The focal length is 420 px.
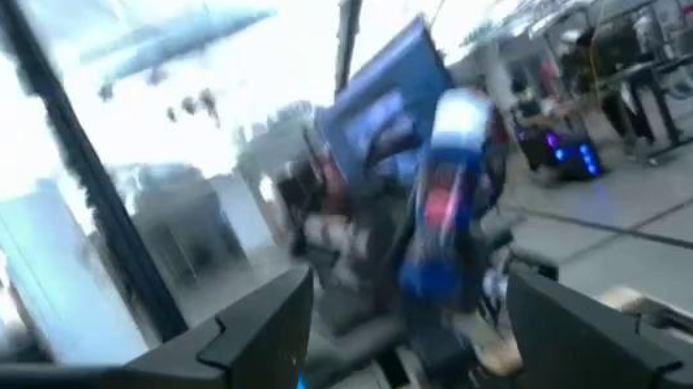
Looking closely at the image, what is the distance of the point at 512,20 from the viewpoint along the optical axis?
4.439m

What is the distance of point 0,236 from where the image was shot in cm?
346.5

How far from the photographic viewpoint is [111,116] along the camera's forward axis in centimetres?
356.7

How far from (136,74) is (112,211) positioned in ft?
11.017

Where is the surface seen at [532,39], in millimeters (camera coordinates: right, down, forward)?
(1989, -1656, 4461)

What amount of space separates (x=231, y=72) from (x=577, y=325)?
3.887m

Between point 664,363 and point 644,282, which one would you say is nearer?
point 664,363

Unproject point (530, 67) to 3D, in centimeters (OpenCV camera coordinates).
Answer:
(199.5, -137.7, 449.9)

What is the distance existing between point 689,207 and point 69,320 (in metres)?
4.975

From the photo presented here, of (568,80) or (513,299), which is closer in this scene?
(513,299)

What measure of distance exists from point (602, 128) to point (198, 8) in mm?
4387

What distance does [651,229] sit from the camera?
2.923 meters

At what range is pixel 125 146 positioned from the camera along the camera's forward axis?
362.7 centimetres

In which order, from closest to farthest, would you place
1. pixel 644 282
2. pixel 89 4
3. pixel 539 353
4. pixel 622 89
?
pixel 539 353, pixel 644 282, pixel 89 4, pixel 622 89

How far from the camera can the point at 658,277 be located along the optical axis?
2365mm

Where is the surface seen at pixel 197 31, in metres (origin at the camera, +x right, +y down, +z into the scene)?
(-1.204, -1.319, 3.554)

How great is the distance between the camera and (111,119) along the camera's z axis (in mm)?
3572

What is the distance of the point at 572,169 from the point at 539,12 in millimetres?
1738

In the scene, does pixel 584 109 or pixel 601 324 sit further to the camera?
pixel 584 109

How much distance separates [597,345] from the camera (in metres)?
0.067

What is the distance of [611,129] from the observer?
4733mm

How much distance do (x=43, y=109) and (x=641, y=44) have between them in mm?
5027

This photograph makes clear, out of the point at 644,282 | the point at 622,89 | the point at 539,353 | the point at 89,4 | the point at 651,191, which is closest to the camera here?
the point at 539,353
